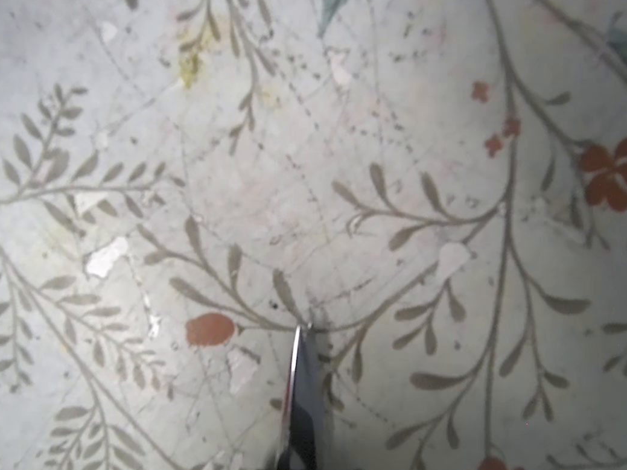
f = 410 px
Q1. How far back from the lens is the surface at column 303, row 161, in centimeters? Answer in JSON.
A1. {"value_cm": 8.6}

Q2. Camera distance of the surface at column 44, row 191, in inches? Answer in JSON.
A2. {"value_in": 3.3}

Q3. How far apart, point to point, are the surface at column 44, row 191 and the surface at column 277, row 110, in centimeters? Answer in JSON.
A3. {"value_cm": 5.0}

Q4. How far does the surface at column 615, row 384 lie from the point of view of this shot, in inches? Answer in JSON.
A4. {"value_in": 3.8}

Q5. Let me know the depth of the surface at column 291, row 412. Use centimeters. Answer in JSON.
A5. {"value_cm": 8.7}

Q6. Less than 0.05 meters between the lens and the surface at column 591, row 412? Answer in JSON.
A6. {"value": false}

